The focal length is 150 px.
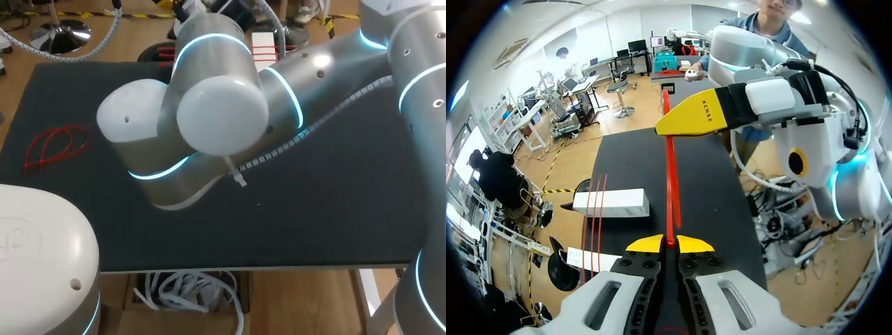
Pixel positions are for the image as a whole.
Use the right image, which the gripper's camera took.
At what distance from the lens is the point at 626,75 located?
68.79 inches

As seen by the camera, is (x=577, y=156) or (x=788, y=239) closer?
(x=788, y=239)

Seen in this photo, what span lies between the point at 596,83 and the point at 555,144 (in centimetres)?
294.4

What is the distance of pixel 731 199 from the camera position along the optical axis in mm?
560

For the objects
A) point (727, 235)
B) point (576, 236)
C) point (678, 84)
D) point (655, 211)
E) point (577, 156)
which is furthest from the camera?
point (577, 156)

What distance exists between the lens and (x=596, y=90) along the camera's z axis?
345.4 cm

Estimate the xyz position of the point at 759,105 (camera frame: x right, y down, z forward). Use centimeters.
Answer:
(5.1, -3.9, 6.9)

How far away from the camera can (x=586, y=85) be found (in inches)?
68.32

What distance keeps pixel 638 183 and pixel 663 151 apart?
213 millimetres

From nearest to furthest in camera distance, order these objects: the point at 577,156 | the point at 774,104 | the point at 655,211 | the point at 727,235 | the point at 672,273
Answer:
the point at 774,104 → the point at 672,273 → the point at 727,235 → the point at 655,211 → the point at 577,156

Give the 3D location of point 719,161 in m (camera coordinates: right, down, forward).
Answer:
(0.223, -0.052, 0.673)

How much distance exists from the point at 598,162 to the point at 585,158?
55.66 inches

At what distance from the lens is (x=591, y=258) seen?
34.1 centimetres

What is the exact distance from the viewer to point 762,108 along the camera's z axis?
69 millimetres

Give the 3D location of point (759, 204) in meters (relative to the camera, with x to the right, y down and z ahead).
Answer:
(0.801, 0.298, 1.171)

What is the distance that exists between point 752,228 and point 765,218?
2.607ft

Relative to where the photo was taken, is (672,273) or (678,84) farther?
(678,84)

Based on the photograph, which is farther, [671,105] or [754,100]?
[671,105]

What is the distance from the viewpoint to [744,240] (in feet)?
1.500

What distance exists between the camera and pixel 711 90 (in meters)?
0.079

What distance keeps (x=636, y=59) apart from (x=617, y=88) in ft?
8.366

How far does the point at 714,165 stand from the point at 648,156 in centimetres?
32.2

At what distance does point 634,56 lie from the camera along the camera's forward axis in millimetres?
2919
